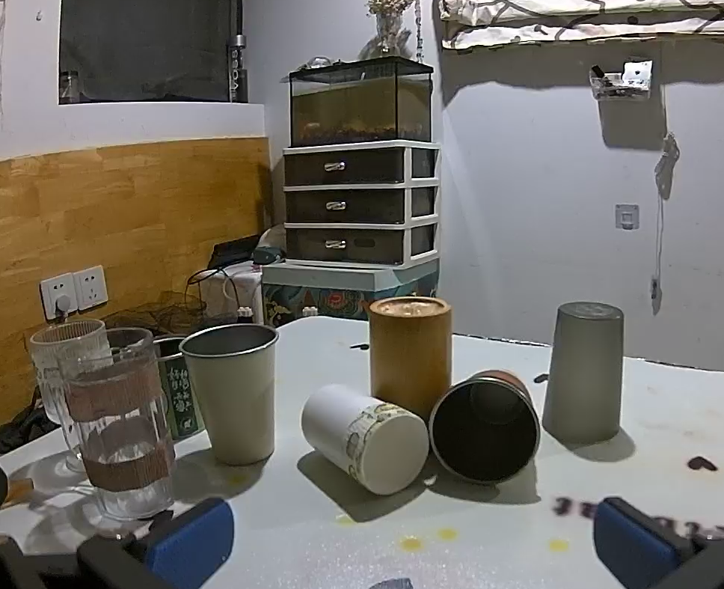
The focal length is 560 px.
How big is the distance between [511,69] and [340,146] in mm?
446

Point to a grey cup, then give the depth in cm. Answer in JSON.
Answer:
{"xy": [583, 373], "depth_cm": 45.0}

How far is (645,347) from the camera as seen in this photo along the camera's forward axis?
1180mm

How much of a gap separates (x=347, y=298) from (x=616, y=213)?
643 mm

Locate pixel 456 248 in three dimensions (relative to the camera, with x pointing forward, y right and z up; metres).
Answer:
(1.402, 0.238, 0.118)

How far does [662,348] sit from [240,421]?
107.1cm

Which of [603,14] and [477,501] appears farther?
[603,14]

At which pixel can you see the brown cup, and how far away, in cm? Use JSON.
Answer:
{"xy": [485, 426], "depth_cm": 40.0}

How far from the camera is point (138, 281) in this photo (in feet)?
4.223

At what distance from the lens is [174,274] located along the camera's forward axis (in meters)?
1.383

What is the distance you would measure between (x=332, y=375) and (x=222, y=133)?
3.530 ft

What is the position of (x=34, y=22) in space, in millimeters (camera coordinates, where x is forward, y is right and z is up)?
(958, -724, 614)

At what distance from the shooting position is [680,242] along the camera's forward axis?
43.17 inches

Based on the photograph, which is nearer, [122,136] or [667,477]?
[667,477]

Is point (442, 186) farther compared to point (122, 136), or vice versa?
point (442, 186)

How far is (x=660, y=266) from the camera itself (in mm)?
1136

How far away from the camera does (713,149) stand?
1.009 meters

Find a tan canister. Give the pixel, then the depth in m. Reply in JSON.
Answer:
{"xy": [410, 355], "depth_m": 0.444}

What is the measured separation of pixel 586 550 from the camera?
0.313 m

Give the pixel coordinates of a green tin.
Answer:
(180, 396)

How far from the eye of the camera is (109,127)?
1183 mm
